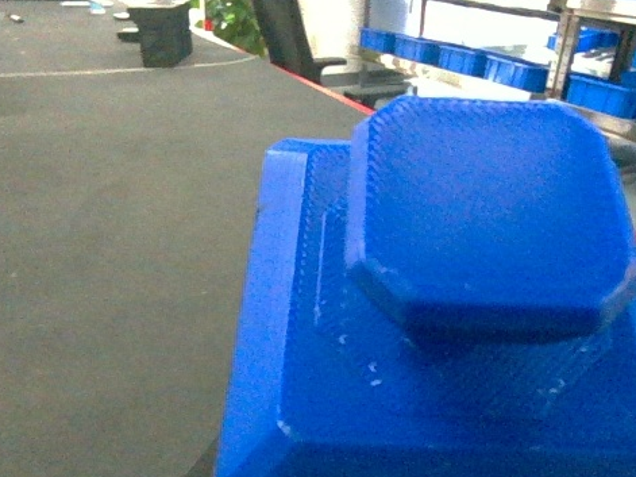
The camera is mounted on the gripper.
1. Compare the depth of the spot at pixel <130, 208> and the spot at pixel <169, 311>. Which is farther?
As for the spot at pixel <130, 208> and the spot at pixel <169, 311>, the farther away is the spot at pixel <130, 208>.
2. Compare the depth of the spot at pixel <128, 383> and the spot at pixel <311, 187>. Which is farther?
As for the spot at pixel <128, 383> and the spot at pixel <311, 187>, the farther away is the spot at pixel <128, 383>.
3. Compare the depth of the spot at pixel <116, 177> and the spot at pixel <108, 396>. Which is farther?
As for the spot at pixel <116, 177> and the spot at pixel <108, 396>, the farther away is the spot at pixel <116, 177>.
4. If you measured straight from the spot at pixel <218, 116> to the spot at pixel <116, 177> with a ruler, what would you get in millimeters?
The distance separating the spot at pixel <218, 116> and the spot at pixel <116, 177> is roughly 308 mm.
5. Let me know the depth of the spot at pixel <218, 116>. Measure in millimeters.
Seen from the camera, the spot at pixel <218, 116> lies at a depth of 1025 mm.
